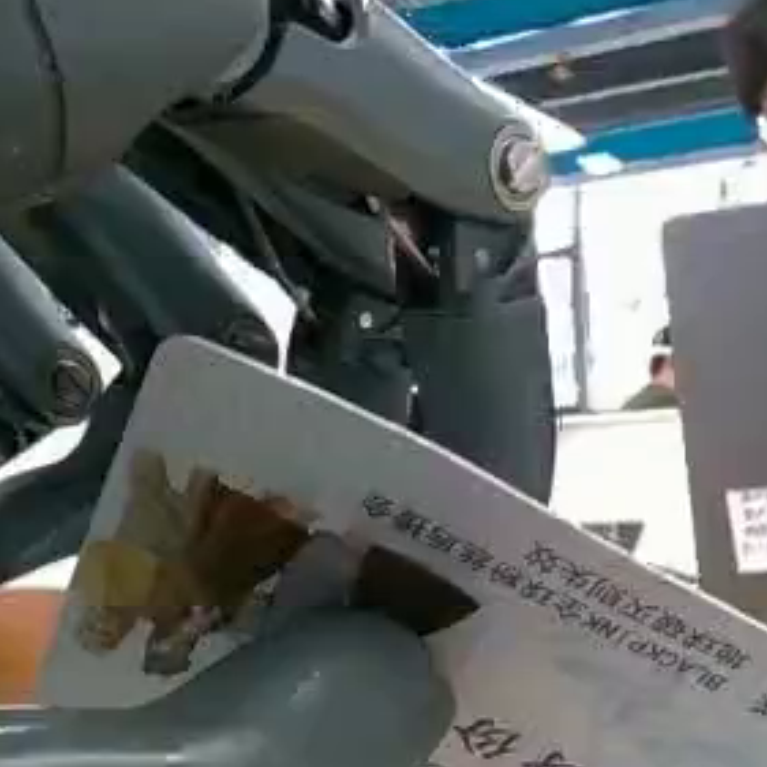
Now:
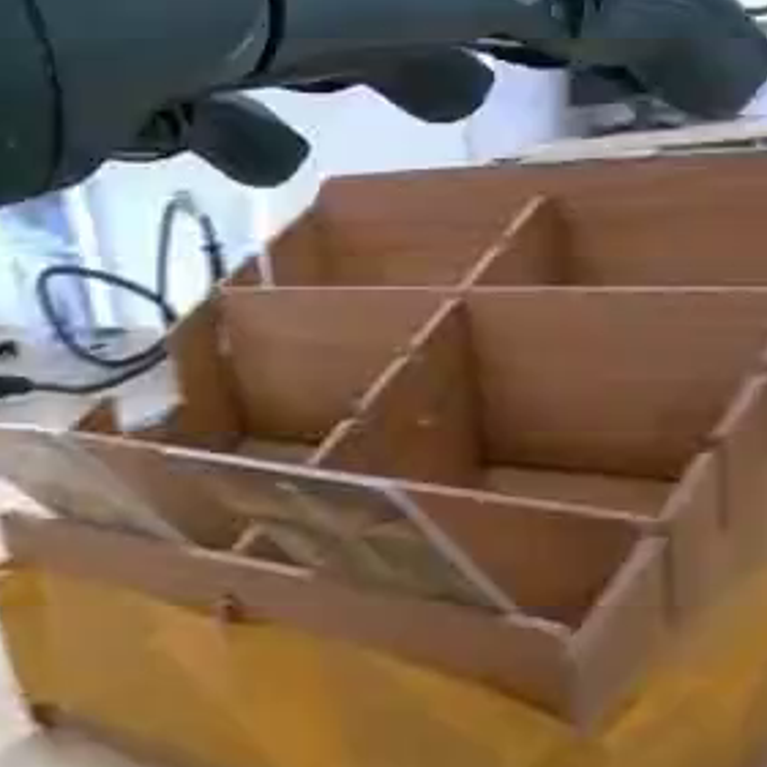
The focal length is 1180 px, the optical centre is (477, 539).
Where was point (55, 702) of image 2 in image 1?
out of view
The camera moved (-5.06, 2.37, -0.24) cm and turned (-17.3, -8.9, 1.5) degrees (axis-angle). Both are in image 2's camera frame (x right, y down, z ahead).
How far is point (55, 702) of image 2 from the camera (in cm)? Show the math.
Same point in image 1: out of view, so can't triangulate
Depth ≈ 34.5 cm
